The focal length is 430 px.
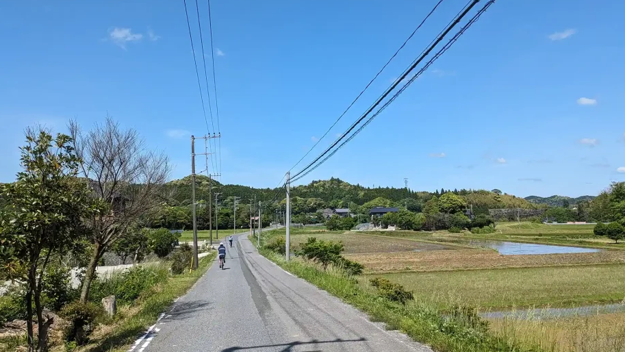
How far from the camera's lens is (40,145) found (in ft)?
22.9

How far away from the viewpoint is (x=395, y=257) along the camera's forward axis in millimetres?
42655

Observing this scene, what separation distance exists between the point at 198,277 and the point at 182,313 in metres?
12.2

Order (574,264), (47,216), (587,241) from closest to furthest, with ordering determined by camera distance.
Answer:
(47,216) < (574,264) < (587,241)

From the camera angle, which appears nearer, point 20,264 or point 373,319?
point 20,264

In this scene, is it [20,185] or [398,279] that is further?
[398,279]

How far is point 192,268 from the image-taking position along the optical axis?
3040cm

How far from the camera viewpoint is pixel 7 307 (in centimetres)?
1293

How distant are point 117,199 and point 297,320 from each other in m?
7.46

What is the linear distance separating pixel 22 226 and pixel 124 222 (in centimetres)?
699

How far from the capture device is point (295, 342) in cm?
828

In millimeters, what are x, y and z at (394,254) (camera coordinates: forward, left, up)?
(45762, -8882, -8468)

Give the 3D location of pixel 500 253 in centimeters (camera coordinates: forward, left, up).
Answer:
(4626, -2064, -856)

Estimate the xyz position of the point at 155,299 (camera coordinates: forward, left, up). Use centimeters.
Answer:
(1470, 534, -420)

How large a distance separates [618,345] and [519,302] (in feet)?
47.6

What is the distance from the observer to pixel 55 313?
12381 millimetres

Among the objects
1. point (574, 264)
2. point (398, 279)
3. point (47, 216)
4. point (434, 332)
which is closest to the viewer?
point (47, 216)

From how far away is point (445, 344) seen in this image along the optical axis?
7386mm

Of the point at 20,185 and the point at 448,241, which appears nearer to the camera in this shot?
the point at 20,185

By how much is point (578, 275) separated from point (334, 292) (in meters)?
22.5

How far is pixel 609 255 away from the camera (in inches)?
1638

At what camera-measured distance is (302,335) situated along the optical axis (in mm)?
8780

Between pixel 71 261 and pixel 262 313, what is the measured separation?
860 cm
